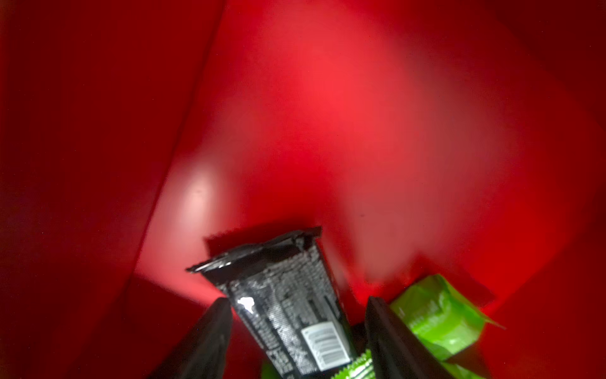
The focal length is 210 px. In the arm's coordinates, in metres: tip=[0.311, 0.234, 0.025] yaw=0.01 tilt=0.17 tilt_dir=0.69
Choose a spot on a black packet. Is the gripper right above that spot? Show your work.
Black packet: pixel (279, 279)
Where the gripper would land: (298, 307)
Offset right in the picture ≈ -0.009 m
Offset up in the picture ≈ 0.021 m
Picture right, in the arm's axes = (cos(yaw), sin(yaw)) = (cos(0.01), sin(0.01)) = (1.000, 0.010)
Picture up, in the arm's axes = (-sin(yaw), cos(yaw)) = (-0.010, 1.000)
Move = offset right × picture right + offset up × picture up = -0.009 × (1.000, 0.010) + 0.021 × (-0.010, 1.000) = (-0.009, 0.021) m
New position = tip + move = (0.311, 0.234) + (-0.009, 0.021) = (0.302, 0.255) m
Distance to move = √((-0.009)² + 0.021²) = 0.023 m
Lined up (within 0.02 m)? 0.023 ≥ 0.02, so no
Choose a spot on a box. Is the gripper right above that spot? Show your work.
Box: pixel (328, 98)
Where the gripper would land: (298, 307)
Offset right in the picture ≈ 0.010 m
Offset up in the picture ≈ 0.081 m
Picture right, in the arm's axes = (cos(yaw), sin(yaw)) = (cos(0.01), sin(0.01)) = (1.000, 0.010)
Picture up, in the arm's axes = (-sin(yaw), cos(yaw)) = (-0.010, 1.000)
Move = offset right × picture right + offset up × picture up = 0.010 × (1.000, 0.010) + 0.081 × (-0.010, 1.000) = (0.009, 0.081) m
New position = tip + move = (0.311, 0.234) + (0.009, 0.081) = (0.320, 0.315) m
Distance to move = √(0.009² + 0.081²) = 0.081 m
Lined up (within 0.02 m)? 0.081 ≥ 0.02, so no
